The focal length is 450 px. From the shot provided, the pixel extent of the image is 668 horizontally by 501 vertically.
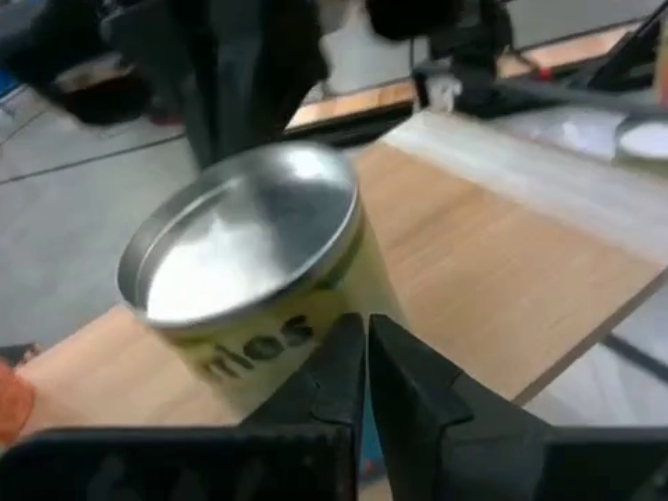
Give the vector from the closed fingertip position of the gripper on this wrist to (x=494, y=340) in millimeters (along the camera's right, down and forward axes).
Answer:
(55, 15, 67)

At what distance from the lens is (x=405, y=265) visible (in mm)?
222

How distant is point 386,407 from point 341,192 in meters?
0.050

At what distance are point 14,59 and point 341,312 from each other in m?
0.174

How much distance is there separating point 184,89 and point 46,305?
2550mm

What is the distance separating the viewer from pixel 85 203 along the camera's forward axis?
9.766 feet

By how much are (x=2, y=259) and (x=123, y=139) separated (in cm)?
134.3

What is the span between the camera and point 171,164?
9.751ft

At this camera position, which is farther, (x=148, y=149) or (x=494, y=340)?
(x=148, y=149)

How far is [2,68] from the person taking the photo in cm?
17.9

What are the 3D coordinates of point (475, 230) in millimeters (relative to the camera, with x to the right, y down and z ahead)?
(70, -10, 224)

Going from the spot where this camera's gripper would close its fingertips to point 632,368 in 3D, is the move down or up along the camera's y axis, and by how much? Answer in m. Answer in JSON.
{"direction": "down", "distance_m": 0.057}

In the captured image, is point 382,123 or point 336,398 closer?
point 336,398

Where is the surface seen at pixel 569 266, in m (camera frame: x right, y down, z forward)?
(0.099, 0.007, 0.191)

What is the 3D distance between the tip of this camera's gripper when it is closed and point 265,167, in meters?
0.054

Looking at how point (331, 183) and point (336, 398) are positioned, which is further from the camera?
point (331, 183)

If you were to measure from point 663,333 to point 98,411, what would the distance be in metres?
0.351

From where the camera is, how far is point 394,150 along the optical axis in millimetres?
303

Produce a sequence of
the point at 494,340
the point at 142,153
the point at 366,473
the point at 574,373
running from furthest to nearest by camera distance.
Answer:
1. the point at 142,153
2. the point at 574,373
3. the point at 494,340
4. the point at 366,473

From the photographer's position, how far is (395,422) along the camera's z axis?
0.078m

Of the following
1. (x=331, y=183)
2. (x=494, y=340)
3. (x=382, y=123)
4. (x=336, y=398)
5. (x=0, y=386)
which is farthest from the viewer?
(x=382, y=123)

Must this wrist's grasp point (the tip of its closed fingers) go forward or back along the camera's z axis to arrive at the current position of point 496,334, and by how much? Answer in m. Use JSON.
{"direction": "forward", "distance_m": 0.069}

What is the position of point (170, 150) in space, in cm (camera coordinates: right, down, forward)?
(-115.5, -70.2, 315.3)

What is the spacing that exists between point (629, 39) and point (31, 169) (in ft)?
14.811

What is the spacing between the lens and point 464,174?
0.852ft

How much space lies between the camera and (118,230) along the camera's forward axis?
8.455ft

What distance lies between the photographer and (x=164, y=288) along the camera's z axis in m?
0.104
